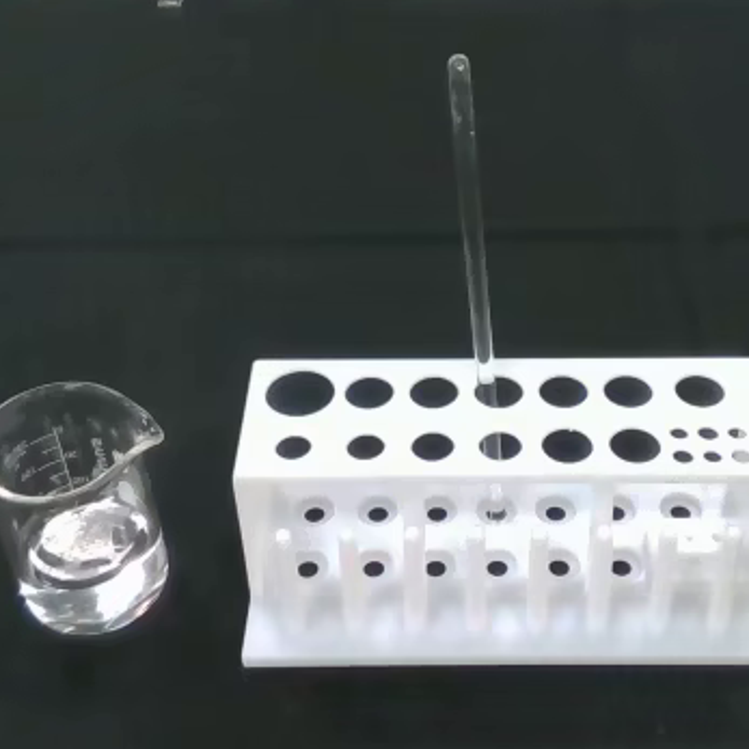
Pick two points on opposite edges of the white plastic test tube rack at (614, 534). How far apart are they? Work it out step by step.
Physical size ≈ 13.1 cm
Edges: (508, 361), (508, 661)
Apparent size = 661 - 361 = 300 px
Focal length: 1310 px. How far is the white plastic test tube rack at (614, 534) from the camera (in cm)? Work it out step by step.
Depth = focal length × physical size / apparent size = 1310 × 13.1 / 300 = 57.2 cm
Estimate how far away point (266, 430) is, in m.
0.562
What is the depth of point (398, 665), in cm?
57.5
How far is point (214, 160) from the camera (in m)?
0.871
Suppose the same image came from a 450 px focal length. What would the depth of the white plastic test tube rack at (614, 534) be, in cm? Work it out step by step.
Depth = focal length × physical size / apparent size = 450 × 13.1 / 300 = 19.6 cm
